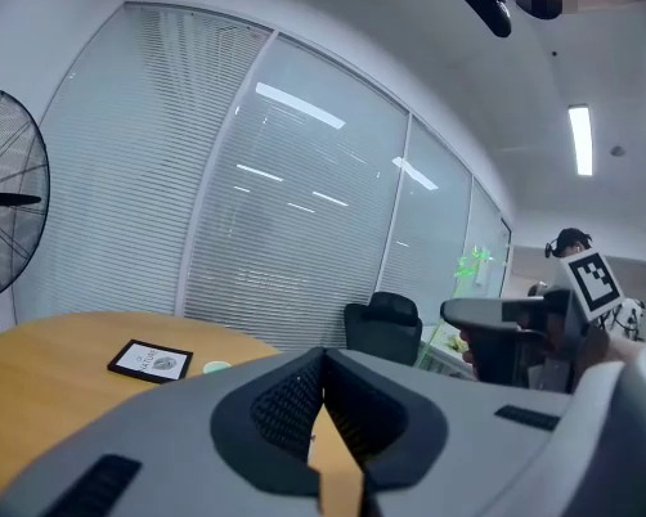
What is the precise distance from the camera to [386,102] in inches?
44.66

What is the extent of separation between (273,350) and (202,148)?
0.929 metres

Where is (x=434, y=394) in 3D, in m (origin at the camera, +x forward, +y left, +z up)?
(0.060, -0.042, -0.052)

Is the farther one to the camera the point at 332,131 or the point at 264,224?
the point at 332,131

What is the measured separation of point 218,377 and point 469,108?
2.951 m

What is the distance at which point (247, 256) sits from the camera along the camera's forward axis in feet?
2.937

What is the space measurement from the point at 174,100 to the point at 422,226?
174.3 cm

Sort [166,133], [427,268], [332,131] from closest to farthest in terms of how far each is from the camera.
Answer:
1. [166,133]
2. [332,131]
3. [427,268]

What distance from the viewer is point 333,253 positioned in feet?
3.587

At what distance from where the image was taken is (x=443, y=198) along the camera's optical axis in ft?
4.965

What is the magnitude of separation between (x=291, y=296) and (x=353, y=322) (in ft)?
1.250

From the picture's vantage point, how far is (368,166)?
1.124m

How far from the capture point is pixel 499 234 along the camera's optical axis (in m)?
2.333

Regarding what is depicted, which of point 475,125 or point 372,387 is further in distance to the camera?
point 475,125

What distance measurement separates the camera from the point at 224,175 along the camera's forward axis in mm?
796

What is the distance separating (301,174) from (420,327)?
1.134 m

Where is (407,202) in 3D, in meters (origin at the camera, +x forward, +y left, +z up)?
(1.301, -0.605, 0.401)

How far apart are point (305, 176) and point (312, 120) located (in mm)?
338

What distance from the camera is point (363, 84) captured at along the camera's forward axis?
104.0 centimetres

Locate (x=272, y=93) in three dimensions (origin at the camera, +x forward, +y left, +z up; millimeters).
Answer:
(815, 264, 870)

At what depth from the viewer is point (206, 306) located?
0.837 meters

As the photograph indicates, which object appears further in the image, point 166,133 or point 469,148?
point 469,148

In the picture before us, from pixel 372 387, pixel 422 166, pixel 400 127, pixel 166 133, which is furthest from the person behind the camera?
pixel 422 166
